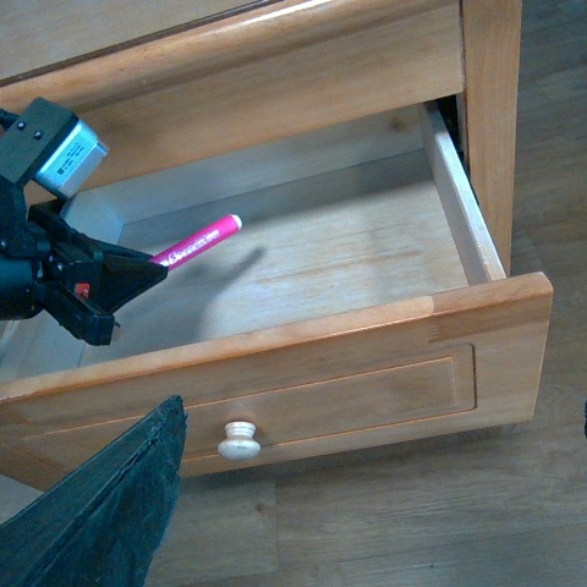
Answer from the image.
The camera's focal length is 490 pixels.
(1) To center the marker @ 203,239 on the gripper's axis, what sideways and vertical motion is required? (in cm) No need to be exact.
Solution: left: 12 cm, then down: 9 cm
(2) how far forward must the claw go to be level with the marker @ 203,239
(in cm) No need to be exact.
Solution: around 30 cm
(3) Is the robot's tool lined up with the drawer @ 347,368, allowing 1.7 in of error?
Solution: no
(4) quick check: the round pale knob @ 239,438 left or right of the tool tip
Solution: left
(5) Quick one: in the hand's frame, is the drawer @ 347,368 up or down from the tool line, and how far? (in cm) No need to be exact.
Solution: down: 9 cm
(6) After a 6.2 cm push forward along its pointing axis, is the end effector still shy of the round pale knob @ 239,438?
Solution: yes
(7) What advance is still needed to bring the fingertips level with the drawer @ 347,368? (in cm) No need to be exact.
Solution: around 13 cm
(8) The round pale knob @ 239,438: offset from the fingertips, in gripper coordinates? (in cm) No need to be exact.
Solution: left: 7 cm, then down: 15 cm, then forward: 13 cm
